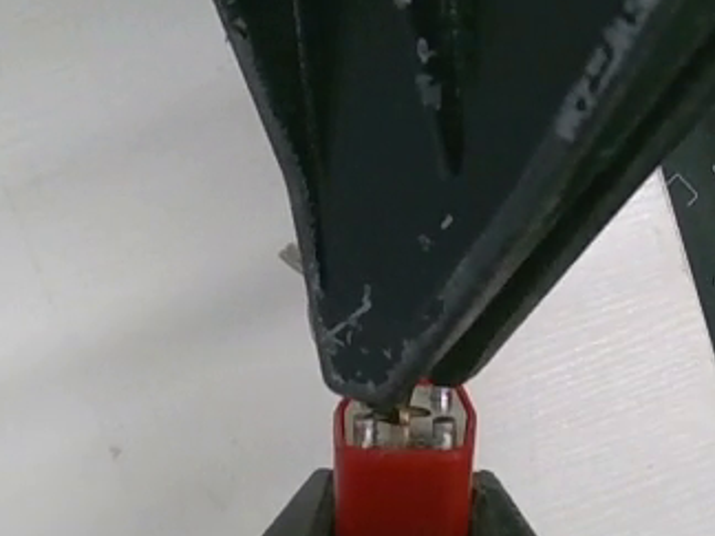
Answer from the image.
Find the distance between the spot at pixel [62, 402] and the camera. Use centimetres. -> approx. 34.2 centimetres
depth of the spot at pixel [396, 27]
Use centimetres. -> approx. 8.8 centimetres
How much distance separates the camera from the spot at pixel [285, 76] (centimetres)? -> approx. 10.1 centimetres
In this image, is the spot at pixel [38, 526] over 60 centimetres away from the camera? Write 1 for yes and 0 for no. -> 0
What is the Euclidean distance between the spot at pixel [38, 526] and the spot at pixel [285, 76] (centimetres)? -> approx. 29.9 centimetres
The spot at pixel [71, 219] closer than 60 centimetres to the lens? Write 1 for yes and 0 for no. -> 1
